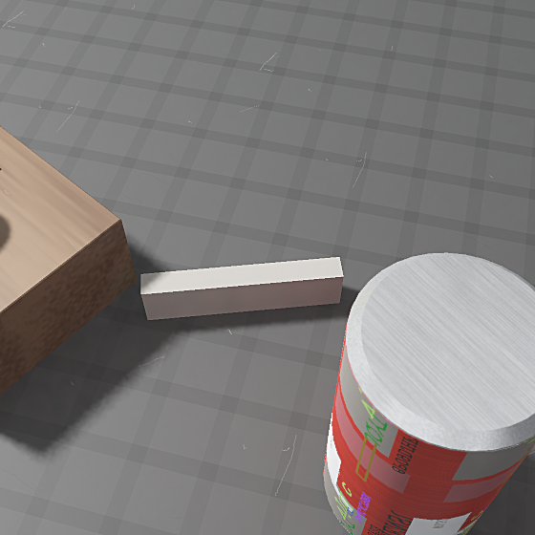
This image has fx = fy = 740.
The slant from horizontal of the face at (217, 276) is 0 deg.
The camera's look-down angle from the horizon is 55 deg.
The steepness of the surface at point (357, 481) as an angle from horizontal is 90 deg.
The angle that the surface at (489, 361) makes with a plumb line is 90 deg.
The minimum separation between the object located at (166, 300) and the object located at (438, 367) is 5.8 centimetres.
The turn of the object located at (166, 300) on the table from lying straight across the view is 6 deg.
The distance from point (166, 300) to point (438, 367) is 16.9 centimetres.
